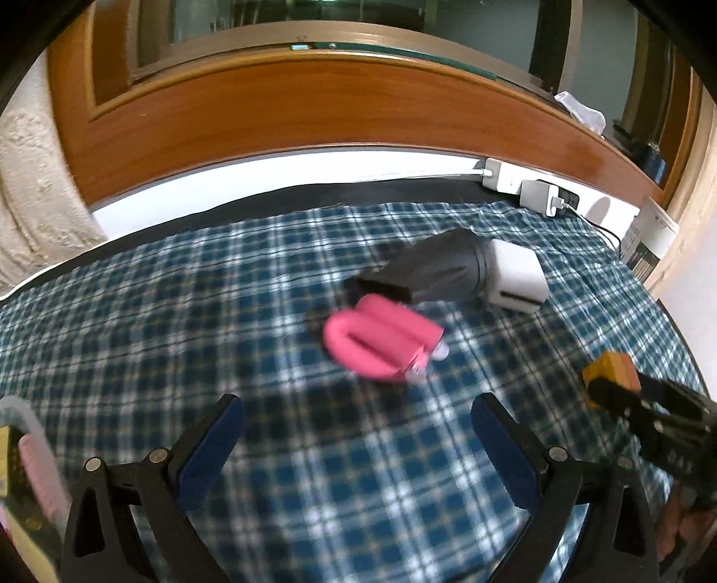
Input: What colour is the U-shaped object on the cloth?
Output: The U-shaped object is pink.
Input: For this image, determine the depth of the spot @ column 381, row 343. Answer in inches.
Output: 5.5 inches
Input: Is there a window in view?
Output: Yes, at the back.
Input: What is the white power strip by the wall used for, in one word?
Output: Electricity
